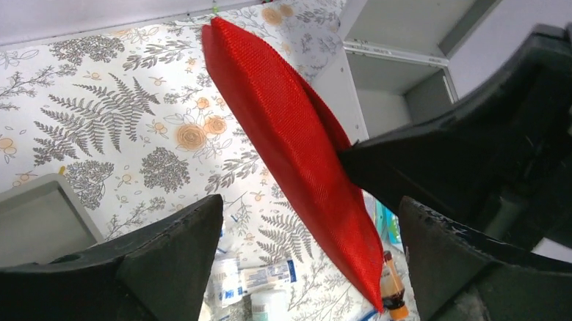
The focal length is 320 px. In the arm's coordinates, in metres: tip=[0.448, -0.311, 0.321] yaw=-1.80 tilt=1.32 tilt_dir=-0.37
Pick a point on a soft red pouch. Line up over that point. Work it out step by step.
Soft red pouch: at (288, 121)
Spot straight below the gripper: (304, 204)
Gap right in the picture: about -0.019 m
Gap up in the picture: about 0.029 m
Picture right, in the arm's axes = (cos(yaw), sin(yaw)) = (cos(-1.80), sin(-1.80)) = (-0.227, -0.974)
Picture up, in the arm's axes = (-sin(yaw), cos(yaw)) = (0.974, -0.227)
Move = gap right * picture right + gap up * picture up = -0.019 * (-0.227, -0.974) + 0.029 * (0.974, -0.227) = (0.033, 0.012) m
Target = tip + move = (0.448, -0.311) + (0.033, 0.012) = (0.481, -0.299) m
Length of the move = sqrt(0.033^2 + 0.012^2) = 0.035 m
Lined up before the move (within 0.02 m)? 0.035 >= 0.02, so no
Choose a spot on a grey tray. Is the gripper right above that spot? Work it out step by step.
Grey tray: at (48, 229)
Spot straight below the gripper: (304, 204)
Gap right in the picture: about -0.155 m
Gap up in the picture: about 0.025 m, after correcting for the viewing angle (in raw pixels, the point is below the landing spot)
Picture right, in the arm's axes = (cos(yaw), sin(yaw)) = (cos(-1.80), sin(-1.80)) = (-0.227, -0.974)
Picture up, in the arm's axes = (-sin(yaw), cos(yaw)) = (0.974, -0.227)
Move = gap right * picture right + gap up * picture up = -0.155 * (-0.227, -0.974) + 0.025 * (0.974, -0.227) = (0.060, 0.145) m
Target = tip + move = (0.448, -0.311) + (0.060, 0.145) = (0.508, -0.166) m
Length of the move = sqrt(0.060^2 + 0.145^2) = 0.157 m
Lined up (within 0.02 m)? 0.157 >= 0.02, so no
